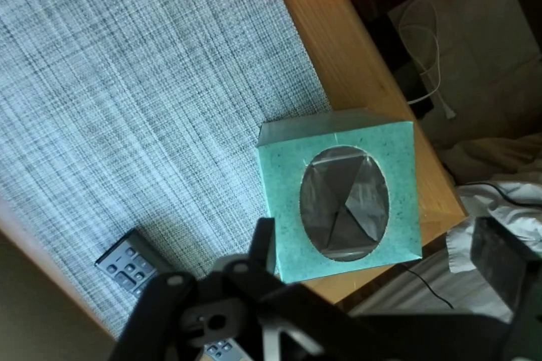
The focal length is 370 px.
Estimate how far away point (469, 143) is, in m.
0.999
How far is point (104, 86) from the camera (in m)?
0.351
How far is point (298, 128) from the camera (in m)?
0.297
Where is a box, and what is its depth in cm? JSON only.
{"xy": [336, 156], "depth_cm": 25.9}
